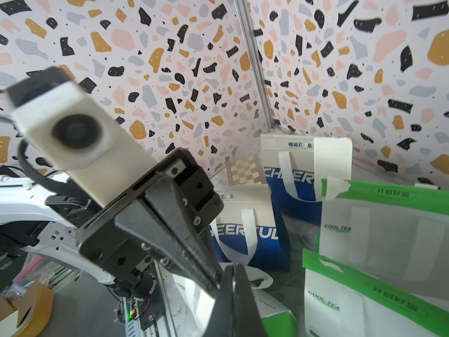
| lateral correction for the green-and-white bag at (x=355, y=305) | 5.6 inches to the right |
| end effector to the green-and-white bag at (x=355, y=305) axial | 2.8 inches |
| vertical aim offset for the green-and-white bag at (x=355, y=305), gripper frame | 5.9 inches down |
